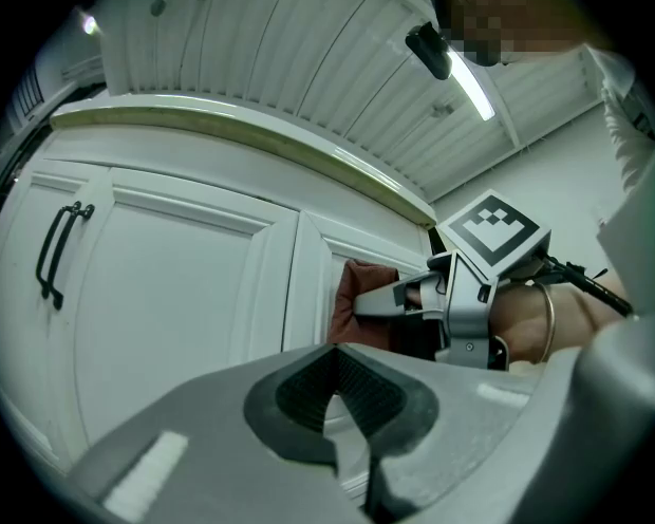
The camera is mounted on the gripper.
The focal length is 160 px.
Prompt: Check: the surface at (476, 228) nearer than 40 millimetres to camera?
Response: No

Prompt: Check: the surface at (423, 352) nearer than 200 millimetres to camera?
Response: Yes

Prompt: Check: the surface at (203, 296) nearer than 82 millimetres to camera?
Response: No

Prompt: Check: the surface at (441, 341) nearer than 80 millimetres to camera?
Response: No

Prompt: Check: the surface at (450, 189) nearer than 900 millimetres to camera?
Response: No

